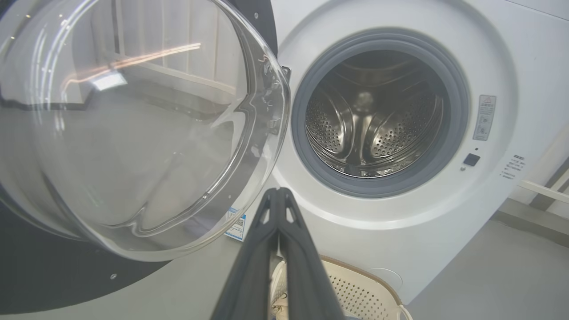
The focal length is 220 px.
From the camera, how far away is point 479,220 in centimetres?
42.5

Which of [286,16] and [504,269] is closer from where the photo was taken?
[286,16]

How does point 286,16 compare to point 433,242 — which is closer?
point 286,16

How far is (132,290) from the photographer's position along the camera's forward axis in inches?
19.22

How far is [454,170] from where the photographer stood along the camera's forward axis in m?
0.414

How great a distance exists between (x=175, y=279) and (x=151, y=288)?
2.05 inches

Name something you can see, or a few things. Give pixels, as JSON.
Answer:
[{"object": "door", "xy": [142, 133]}]

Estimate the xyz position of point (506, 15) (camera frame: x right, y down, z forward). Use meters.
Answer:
(0.323, -0.204, 0.299)

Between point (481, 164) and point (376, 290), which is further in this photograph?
point (376, 290)

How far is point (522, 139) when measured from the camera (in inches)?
13.78

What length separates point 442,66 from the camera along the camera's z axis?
34.8 cm

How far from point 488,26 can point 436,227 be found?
371 millimetres

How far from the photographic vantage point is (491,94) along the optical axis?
346mm

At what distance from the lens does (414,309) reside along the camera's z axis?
59.1 centimetres

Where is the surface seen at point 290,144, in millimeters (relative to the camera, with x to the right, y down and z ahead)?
(13, -23, 476)

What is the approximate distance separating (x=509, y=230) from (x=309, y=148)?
1338 mm

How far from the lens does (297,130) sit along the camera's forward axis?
17.95 inches

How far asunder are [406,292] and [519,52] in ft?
1.840
